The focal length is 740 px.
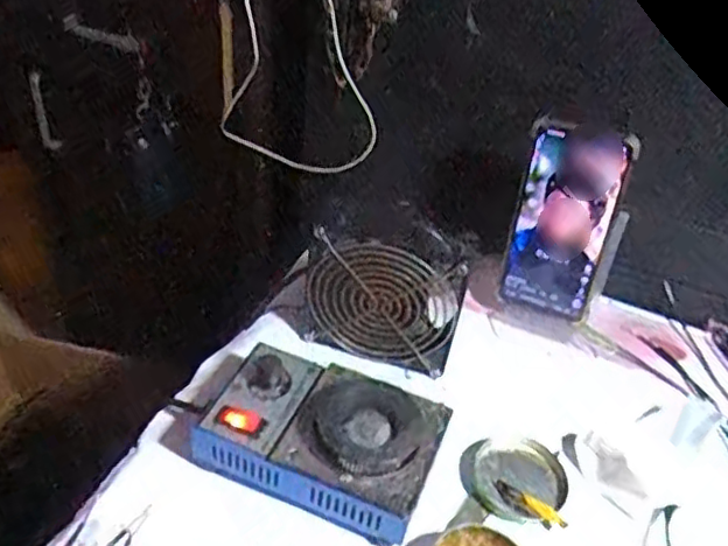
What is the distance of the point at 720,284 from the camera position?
2.178ft

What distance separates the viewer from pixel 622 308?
672mm

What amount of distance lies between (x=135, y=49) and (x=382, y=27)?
0.838 feet

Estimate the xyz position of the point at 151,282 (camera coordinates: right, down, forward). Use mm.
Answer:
(-271, 13, 936)

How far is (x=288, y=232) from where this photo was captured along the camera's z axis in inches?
37.10

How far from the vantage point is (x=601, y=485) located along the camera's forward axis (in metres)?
0.511

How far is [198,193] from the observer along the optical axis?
868mm

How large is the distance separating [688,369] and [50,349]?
752mm

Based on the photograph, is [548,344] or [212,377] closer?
[212,377]

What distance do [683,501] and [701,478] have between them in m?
0.028

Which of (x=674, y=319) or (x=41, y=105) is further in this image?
(x=41, y=105)

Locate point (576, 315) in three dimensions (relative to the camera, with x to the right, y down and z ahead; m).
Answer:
(0.177, 0.035, 0.611)

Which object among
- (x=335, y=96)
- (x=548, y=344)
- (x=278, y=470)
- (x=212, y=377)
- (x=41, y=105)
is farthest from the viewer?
(x=41, y=105)

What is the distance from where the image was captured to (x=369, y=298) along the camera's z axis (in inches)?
21.84

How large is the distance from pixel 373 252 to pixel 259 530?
203 mm

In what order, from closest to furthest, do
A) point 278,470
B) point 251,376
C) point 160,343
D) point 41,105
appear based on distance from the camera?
point 278,470 → point 251,376 → point 41,105 → point 160,343

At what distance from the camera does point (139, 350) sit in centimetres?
97.4

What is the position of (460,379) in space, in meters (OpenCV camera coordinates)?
(0.077, 0.085, 0.586)

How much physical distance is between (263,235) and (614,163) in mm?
500

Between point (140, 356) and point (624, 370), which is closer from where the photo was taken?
point (624, 370)

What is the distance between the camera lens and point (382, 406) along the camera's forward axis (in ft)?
1.577

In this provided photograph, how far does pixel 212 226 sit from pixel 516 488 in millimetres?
542

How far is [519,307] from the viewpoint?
63.4 centimetres
